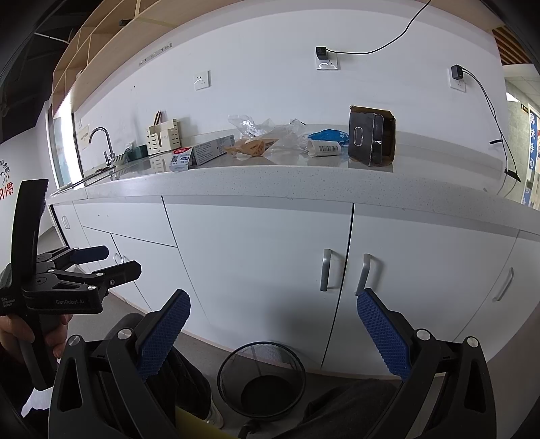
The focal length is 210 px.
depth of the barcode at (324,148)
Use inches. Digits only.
13.0

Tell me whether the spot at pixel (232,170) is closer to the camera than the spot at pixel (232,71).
Yes.

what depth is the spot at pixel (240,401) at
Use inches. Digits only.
23.1

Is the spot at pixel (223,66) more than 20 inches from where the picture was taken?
Yes.

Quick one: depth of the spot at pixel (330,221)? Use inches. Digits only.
13.4

